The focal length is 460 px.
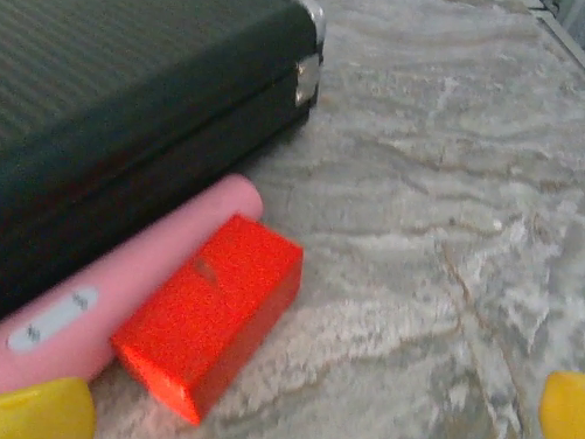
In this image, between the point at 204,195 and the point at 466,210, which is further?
the point at 466,210

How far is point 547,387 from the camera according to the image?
0.090 m

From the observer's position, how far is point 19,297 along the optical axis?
0.443ft

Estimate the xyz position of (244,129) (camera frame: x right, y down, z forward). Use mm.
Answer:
(-19, -37, 186)

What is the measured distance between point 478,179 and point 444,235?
45 mm

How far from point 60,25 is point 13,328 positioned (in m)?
0.108

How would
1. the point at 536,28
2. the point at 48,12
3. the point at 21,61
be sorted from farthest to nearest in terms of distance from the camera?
the point at 536,28
the point at 48,12
the point at 21,61

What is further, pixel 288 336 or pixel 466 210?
pixel 466 210

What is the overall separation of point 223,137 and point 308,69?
0.054m

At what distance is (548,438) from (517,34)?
1.041ft

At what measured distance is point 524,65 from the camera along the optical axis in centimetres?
29.8

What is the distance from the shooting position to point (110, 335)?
13.5cm

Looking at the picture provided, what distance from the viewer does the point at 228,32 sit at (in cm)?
17.1

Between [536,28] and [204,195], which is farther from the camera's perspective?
[536,28]

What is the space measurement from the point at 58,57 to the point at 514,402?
19.3 cm

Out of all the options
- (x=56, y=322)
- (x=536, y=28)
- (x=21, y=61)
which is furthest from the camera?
(x=536, y=28)

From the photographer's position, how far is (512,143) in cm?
24.4

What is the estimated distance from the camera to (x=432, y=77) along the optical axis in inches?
11.03

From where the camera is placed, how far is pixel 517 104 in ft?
0.880

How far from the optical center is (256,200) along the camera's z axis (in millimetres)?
183

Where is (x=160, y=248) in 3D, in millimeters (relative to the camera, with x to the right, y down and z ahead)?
(-44, 10, 154)

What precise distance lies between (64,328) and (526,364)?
0.154 meters

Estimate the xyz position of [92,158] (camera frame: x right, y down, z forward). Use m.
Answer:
(-0.058, -0.018, 0.135)
